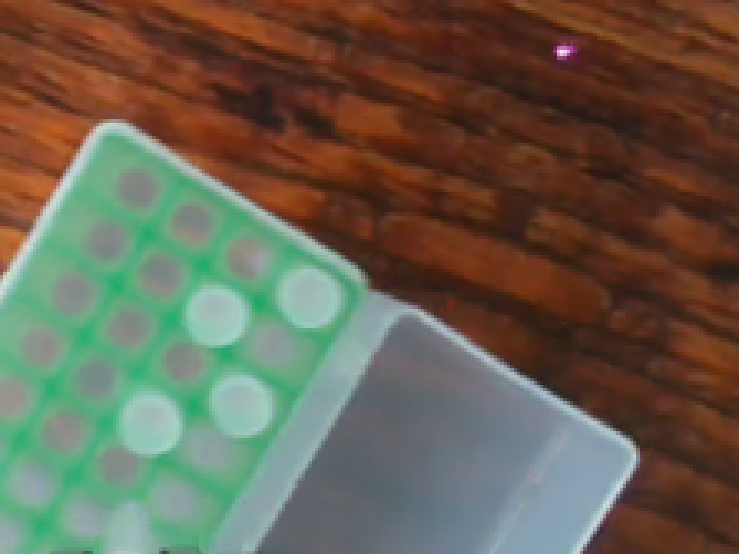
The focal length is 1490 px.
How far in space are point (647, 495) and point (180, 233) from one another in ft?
0.807

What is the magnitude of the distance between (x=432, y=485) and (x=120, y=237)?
201mm

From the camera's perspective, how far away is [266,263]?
40.6 centimetres

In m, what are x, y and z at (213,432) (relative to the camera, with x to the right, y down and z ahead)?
(-0.042, 0.042, 0.408)

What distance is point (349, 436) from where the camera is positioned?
0.551 meters

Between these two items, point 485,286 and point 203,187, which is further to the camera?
point 485,286

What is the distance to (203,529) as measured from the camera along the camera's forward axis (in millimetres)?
414

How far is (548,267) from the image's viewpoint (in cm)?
56.0

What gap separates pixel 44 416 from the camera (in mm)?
401

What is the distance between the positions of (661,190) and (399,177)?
96 mm

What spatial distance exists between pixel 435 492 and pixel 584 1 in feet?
0.609

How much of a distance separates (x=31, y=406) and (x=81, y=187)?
0.061 m

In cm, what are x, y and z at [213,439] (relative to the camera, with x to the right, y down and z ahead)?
(-4.2, 4.4, 40.8)

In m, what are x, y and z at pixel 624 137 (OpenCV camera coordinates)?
(0.092, -0.051, 0.561)

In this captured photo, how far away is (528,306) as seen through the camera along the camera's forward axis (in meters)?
0.561

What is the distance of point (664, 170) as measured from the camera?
564 mm

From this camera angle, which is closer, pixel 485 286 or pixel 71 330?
pixel 71 330

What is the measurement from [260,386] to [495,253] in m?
0.174

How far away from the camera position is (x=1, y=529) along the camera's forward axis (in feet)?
1.322

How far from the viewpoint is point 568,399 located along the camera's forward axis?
56.7 centimetres
